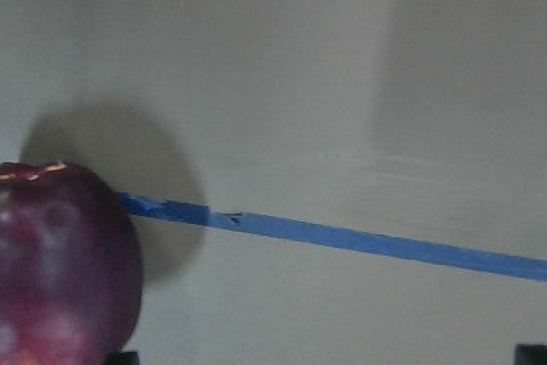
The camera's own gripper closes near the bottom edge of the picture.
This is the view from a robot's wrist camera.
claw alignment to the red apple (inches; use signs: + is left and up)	3.9, 0.3
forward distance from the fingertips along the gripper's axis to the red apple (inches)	2.5
